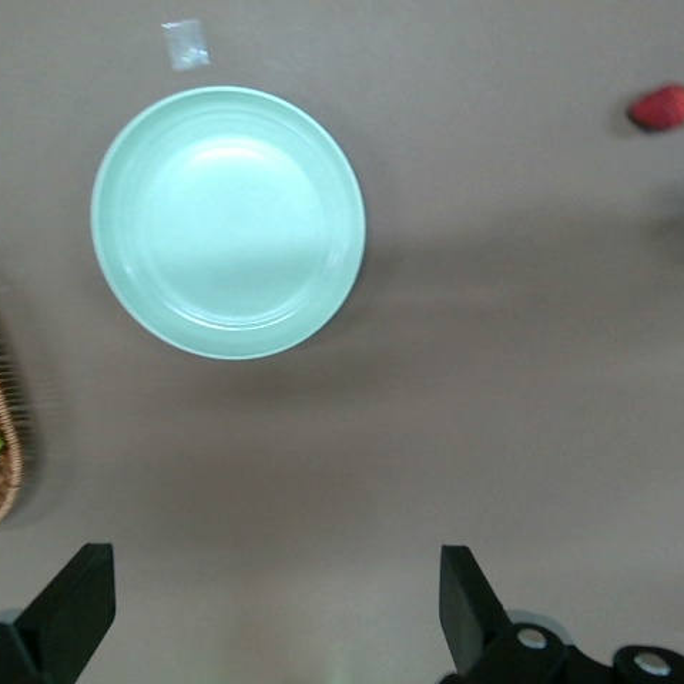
Query: To set a sponge in the same half of the image as the part of the pale mint-green plate near x=228, y=221, should the robot put it in the right or left half?
Result: Left
Query: If the gripper slid straight sideways into the small pale scrap near x=187, y=49, which side of the small pale scrap near x=187, y=49, as the camera sees it, would take the hit, left or right?
Result: Right
Query: In a horizontally flipped copy of this image, which side of the strawberry near x=669, y=107 would the small pale scrap near x=187, y=49 be on, right or left?
Result: Right
Query: Right or left: which direction should I push the strawberry near x=669, y=107 to widen its gap from the photo's centre line?
Result: Right
